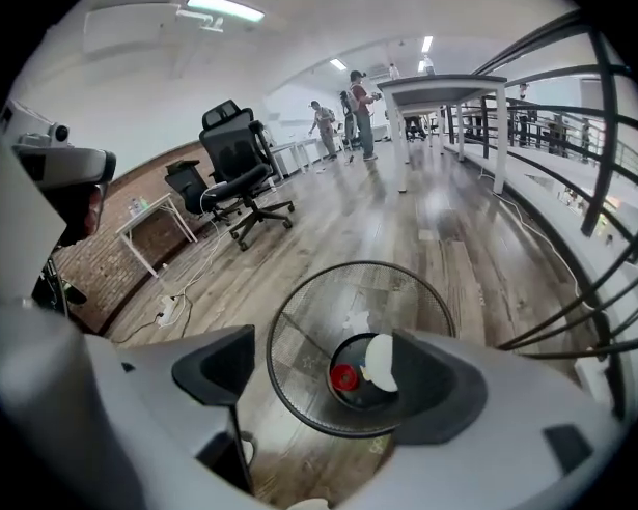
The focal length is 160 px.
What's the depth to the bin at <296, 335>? 48 cm
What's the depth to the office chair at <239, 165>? 115 cm
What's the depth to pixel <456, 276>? 43 cm
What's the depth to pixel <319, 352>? 41 cm
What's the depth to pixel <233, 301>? 70 cm
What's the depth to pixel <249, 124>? 75 cm
